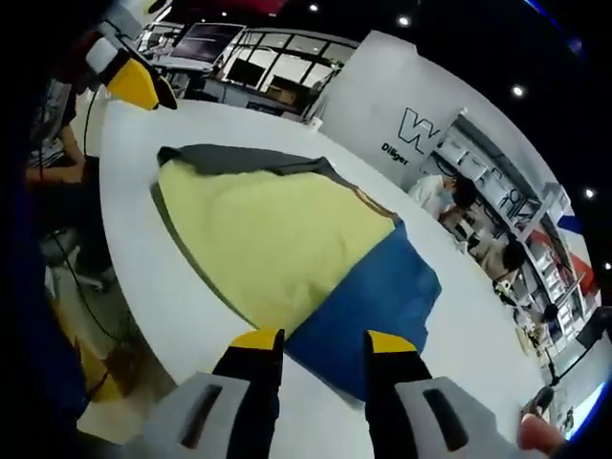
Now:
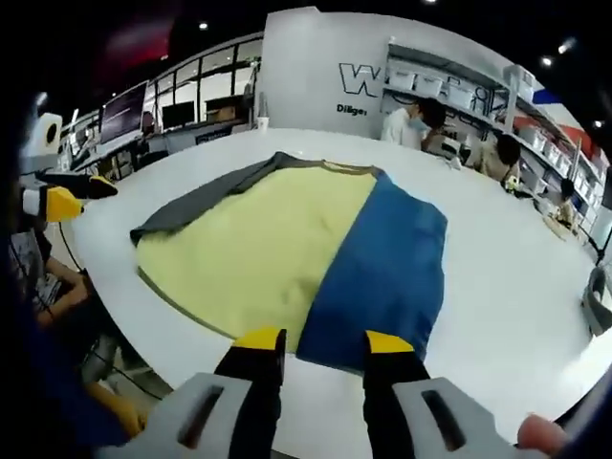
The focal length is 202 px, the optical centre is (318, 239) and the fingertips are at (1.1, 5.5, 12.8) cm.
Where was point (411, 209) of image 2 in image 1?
[416, 267]
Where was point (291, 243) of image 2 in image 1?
[309, 245]
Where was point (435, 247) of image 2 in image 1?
[425, 308]
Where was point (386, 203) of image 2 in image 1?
[397, 251]
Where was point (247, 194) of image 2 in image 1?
[284, 179]
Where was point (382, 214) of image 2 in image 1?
[391, 260]
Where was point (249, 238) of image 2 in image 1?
[273, 220]
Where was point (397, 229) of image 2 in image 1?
[399, 278]
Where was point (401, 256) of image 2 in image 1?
[396, 302]
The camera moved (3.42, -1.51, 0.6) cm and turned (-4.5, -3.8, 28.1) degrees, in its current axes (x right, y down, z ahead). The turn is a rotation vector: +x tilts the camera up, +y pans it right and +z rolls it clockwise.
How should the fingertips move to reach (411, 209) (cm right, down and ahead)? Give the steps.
In image 1: (416, 267)
Lens distortion: too large to triangulate
Estimated depth: about 28.5 cm
Right of the camera: about 14.4 cm
Down from the camera: about -4.5 cm
Offset = (right, down, depth) - fingertips = (14.4, -4.5, 28.5) - (1.1, 5.5, 12.8) = (13.3, -10.0, 15.7) cm
Between the fingers? no
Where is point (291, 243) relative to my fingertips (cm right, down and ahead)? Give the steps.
In image 1: (309, 245)
Lens distortion: small
Without the rotation = (309, 245) rotated by (4.5, 3.8, -28.1) degrees = (322, 230)
Parallax in x = 322 - 291 = 31 px
Pixels from centre = 322 - 318 = 4 px
Depth = (focal length * move right - pixels from centre * move ahead) / parallax = (202 * 3.42 - 4 * 0.6) / 31 = (690.84 - 2.4) / 31 = 688.44 / 31 = 22.2 cm
Right of the camera = (x - centre x) * depth / focal length = (291 - 318) * 22.2 / 202 = -3.0 cm
Down from the camera = (y - centre y) * depth / focal length = (243 - 239) * 22.2 / 202 = 0.4 cm
Offset = (right, down, depth) - fingertips = (-3.0, 0.4, 22.2) - (1.1, 5.5, 12.8) = (-4.1, -5.1, 9.4) cm
Between the fingers? no
